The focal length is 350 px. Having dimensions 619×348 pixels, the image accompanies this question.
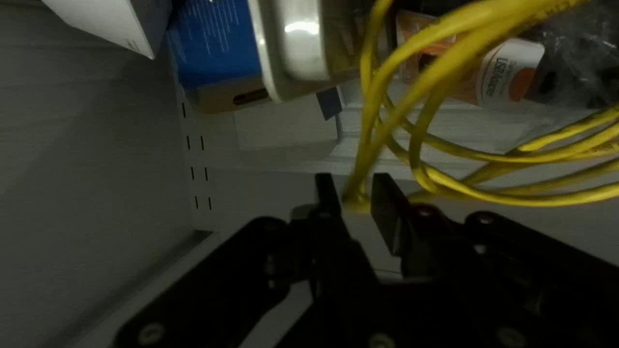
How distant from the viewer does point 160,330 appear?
7.4 cm
